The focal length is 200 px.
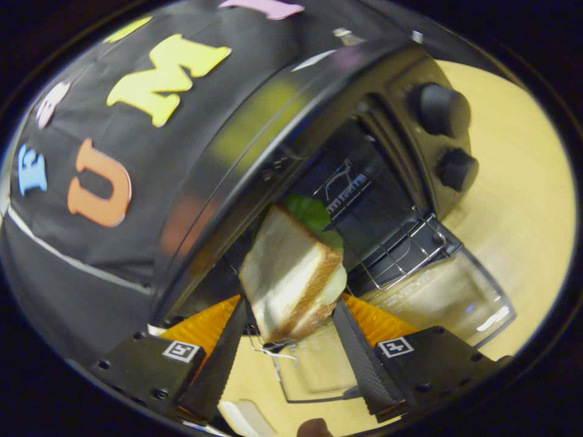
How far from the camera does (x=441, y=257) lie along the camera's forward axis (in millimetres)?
152

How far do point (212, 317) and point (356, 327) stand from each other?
88 millimetres

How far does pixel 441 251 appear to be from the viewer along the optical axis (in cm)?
15.4

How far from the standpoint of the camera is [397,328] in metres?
0.08

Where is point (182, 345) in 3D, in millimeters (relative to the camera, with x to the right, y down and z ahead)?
(-49, 66, 59)

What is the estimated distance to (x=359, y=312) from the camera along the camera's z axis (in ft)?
0.35

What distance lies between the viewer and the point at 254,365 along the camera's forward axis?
0.781ft

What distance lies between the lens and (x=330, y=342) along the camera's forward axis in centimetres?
19.4

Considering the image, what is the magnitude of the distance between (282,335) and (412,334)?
0.10 m

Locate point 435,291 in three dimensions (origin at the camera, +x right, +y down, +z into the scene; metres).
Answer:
(0.145, 0.083, 0.143)

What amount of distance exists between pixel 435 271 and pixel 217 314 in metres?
0.20

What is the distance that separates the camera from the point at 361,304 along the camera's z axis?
11.8 cm

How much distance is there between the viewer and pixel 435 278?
0.490 feet
